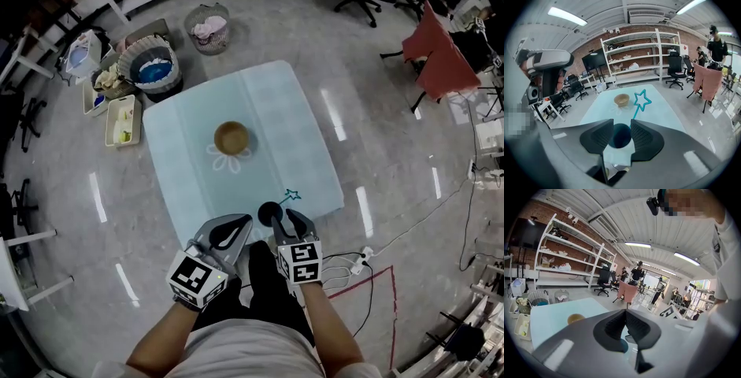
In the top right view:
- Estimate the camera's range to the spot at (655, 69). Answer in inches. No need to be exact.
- Roughly 89 in from the viewpoint.
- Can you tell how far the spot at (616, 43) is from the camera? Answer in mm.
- It's roughly 1906 mm from the lens.
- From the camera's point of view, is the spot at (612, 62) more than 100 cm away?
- yes
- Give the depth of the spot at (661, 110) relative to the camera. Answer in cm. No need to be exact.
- That's 29 cm.
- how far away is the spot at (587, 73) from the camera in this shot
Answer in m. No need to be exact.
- The depth is 2.51 m.
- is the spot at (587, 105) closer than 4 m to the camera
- yes
